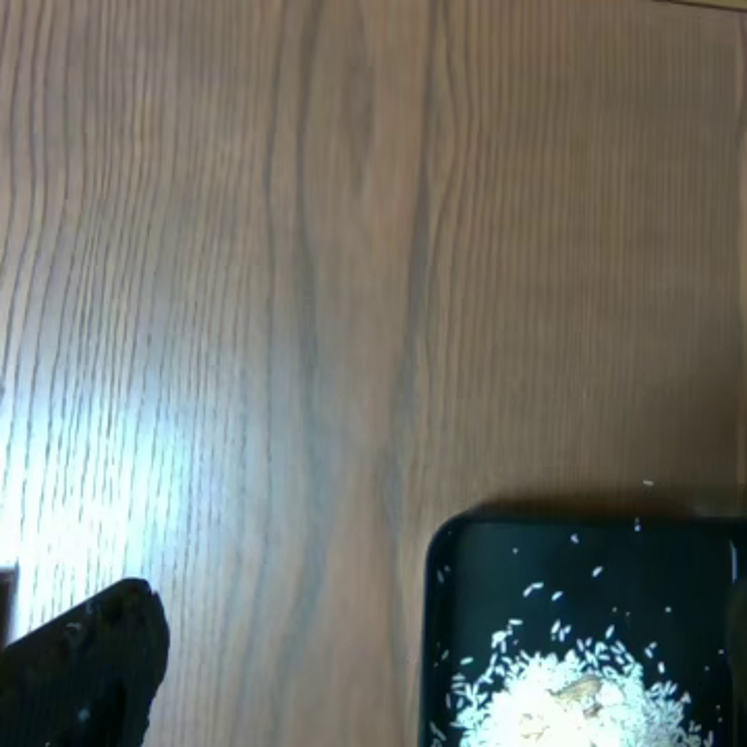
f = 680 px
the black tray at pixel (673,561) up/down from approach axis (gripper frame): down 18 centimeters
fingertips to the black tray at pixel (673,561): 31 centimeters
